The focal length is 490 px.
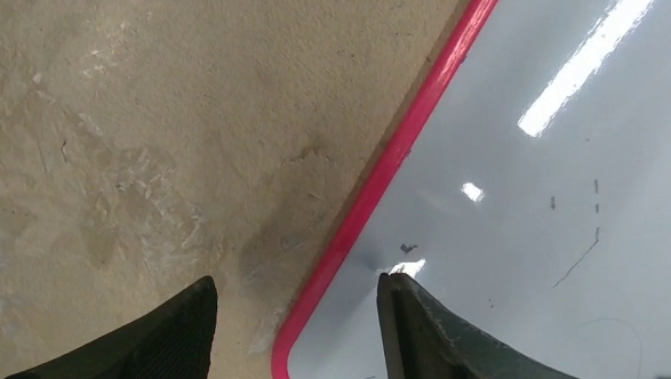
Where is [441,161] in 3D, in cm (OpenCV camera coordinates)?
(3.2, -0.8, 15.1)

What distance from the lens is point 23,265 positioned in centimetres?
16.3

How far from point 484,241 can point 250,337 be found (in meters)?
0.087

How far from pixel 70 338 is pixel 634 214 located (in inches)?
7.77

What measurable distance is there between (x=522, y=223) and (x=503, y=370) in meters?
0.089

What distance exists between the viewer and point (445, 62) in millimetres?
140

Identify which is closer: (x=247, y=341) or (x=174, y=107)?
(x=174, y=107)

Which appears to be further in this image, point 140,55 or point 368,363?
point 368,363

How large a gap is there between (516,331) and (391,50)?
10.6cm

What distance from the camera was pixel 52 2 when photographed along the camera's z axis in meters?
0.136

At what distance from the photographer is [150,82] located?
5.64 inches

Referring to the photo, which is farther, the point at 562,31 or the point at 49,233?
the point at 49,233

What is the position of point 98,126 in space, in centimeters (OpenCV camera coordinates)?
(-7.1, -1.9, 14.7)

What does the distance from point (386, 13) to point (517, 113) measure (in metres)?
0.048

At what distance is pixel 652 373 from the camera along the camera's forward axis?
0.178 m

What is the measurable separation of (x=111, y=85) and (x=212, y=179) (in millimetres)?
40

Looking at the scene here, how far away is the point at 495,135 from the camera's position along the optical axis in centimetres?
14.8

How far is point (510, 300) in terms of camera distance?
0.549 feet

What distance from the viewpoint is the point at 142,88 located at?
5.66 inches

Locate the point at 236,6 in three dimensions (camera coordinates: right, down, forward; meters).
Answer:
(-0.027, -0.051, 0.136)

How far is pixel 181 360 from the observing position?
0.349ft
